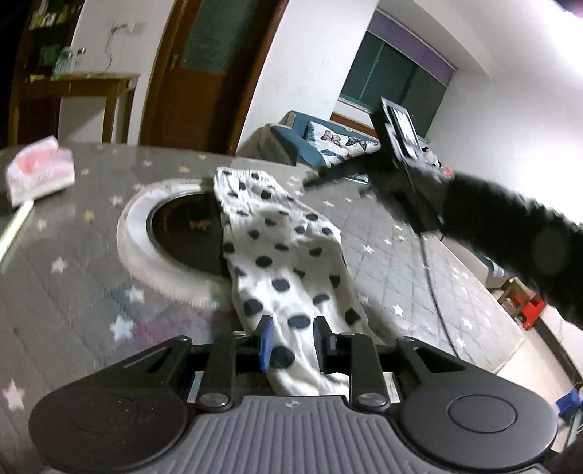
the grey star-quilted worktop at 401,263 to the garment at 288,263 depth separation (millimetres) ... 157
foreground pick, pixel 511,350 vs pixel 153,87 ... pixel 511,350
depth reading for pixel 467,311 (millimetres) ... 427
